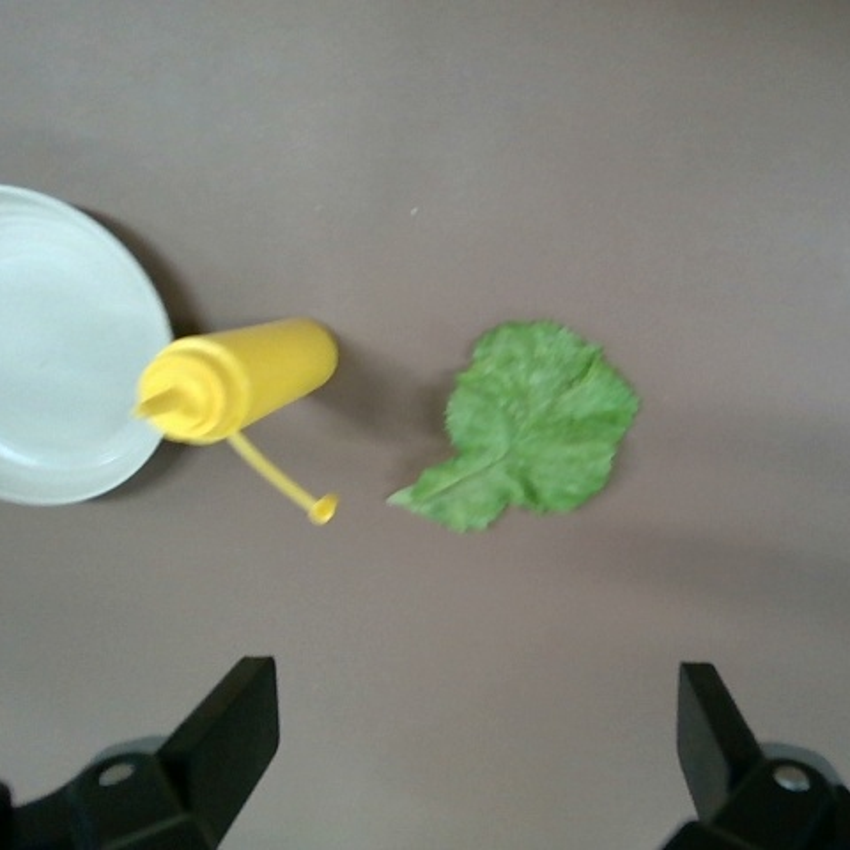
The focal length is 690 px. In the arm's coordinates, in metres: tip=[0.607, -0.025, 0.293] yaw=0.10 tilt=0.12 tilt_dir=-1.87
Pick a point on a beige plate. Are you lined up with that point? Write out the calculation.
Beige plate: pixel (38, 344)
Spot straight below the gripper: (527, 423)
Gap right in the image ≈ -0.317 m
Gap up in the image ≈ 0.052 m
Image right, in the arm's axes = (cos(yaw), sin(yaw)) = (cos(0.10), sin(0.10)) = (0.995, 0.100)
Image up, in the arm's axes = (-sin(yaw), cos(yaw)) = (-0.100, 0.995)
Move = gap right × image right + gap up × image up = -0.317 × (0.995, 0.100) + 0.052 × (-0.100, 0.995) = (-0.321, 0.020) m
New position = tip + move = (0.607, -0.025) + (-0.321, 0.020) = (0.286, -0.005) m
Distance to move = √((-0.321)² + 0.020²) = 0.322 m
Lined up (within 0.02 m)? 0.322 ≥ 0.02, so no
